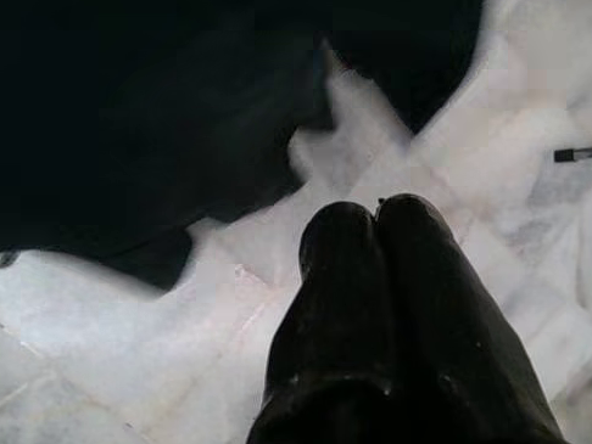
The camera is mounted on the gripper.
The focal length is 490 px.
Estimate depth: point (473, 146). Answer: 81.6 cm
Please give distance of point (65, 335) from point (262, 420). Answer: 69.0 cm
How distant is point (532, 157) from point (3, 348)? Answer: 85.8 cm
